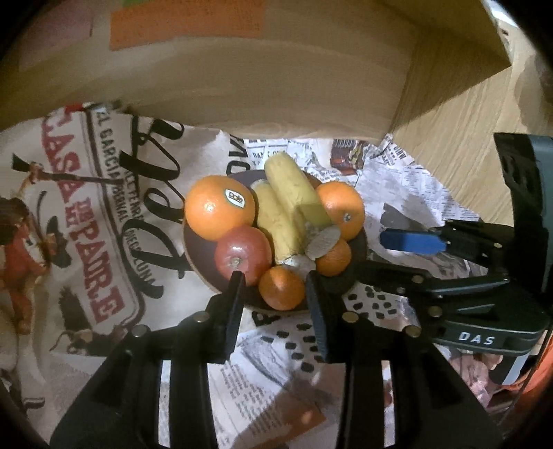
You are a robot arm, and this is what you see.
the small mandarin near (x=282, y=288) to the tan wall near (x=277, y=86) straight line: 283 mm.
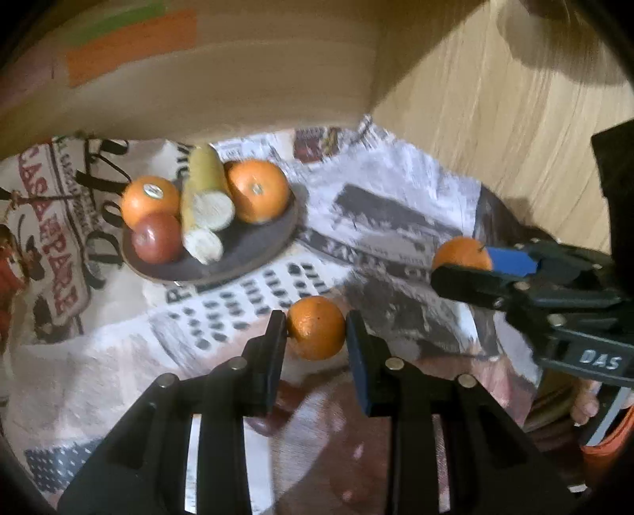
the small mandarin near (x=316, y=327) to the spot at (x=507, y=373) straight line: 164 mm.
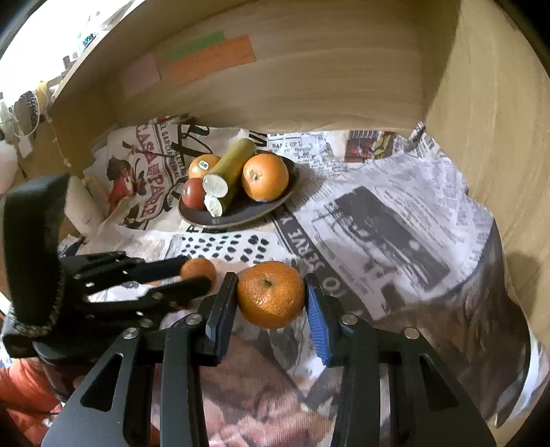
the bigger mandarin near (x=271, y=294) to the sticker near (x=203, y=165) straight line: 275 mm.
